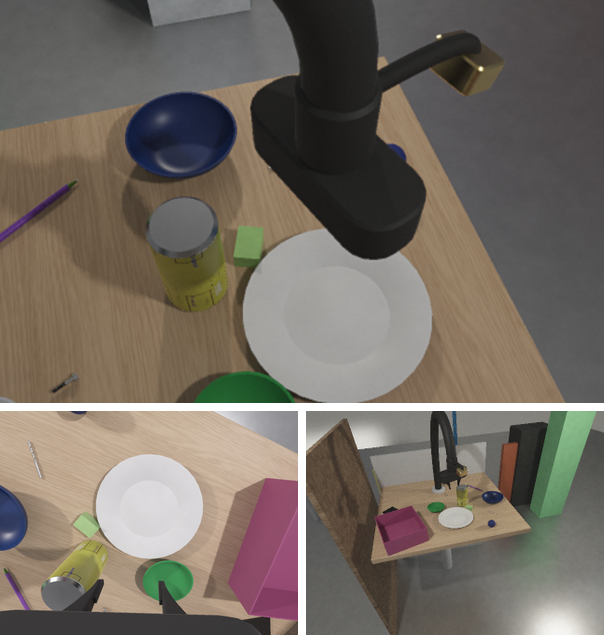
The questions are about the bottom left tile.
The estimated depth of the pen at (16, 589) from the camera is 36.6 centimeters.
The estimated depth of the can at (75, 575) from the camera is 22.5 centimeters.
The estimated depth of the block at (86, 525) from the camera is 29.5 centimeters.
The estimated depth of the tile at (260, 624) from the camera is 38.9 centimeters.
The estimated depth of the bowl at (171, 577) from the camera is 35.0 centimeters.
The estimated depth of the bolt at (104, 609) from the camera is 37.9 centimeters.
